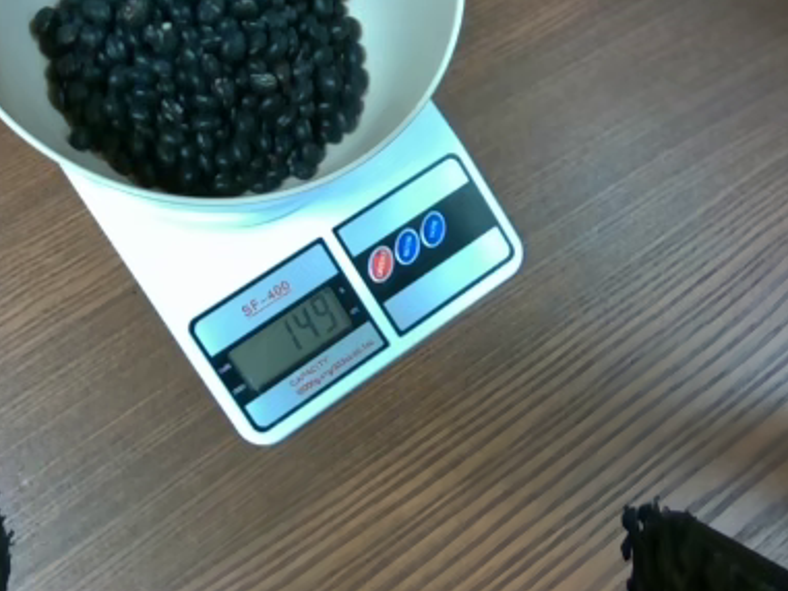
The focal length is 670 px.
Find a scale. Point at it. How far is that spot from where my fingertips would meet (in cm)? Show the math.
Where the fingertips would meet: pixel (329, 538), depth ≈ 9.5 cm
Scale: pixel (298, 298), depth ≈ 28.3 cm
Forward = object depth - fingertip depth = 28.3 - 9.5 = 18.8 cm
Right of the fingertips ≈ -1.5 cm
Down from the fingertips ≈ -3.5 cm
Straight-line distance = √(forward² + right² + down²) = √(18.8² + (-1.5)² + (-3.5)²) = 19.2 cm
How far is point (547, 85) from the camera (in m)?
0.338
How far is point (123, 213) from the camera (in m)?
0.273
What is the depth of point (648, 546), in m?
0.099
